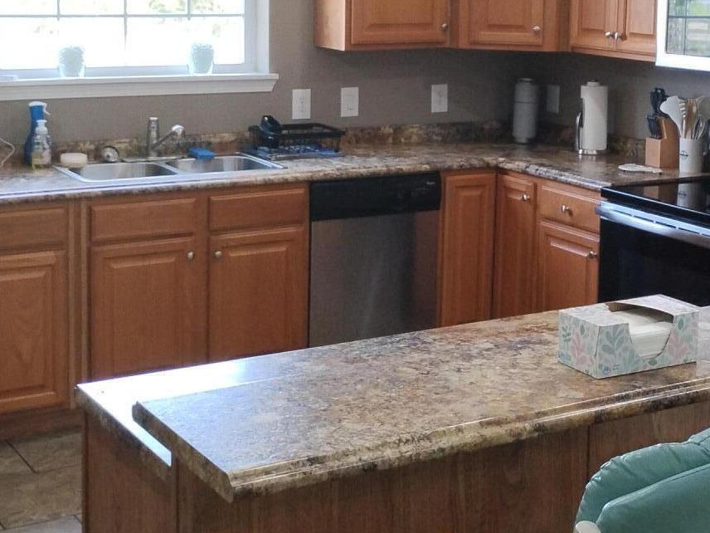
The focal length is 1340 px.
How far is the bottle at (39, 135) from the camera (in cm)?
519.4
